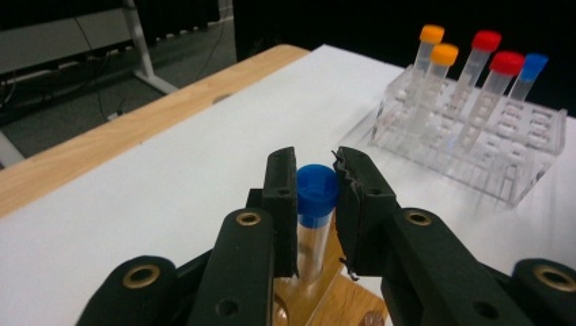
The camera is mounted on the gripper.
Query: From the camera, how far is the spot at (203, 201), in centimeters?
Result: 27.1 cm
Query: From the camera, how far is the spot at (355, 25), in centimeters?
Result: 106.1 cm
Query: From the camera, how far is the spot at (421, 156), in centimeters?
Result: 31.8 cm
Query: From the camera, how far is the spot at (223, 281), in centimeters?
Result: 5.2 cm
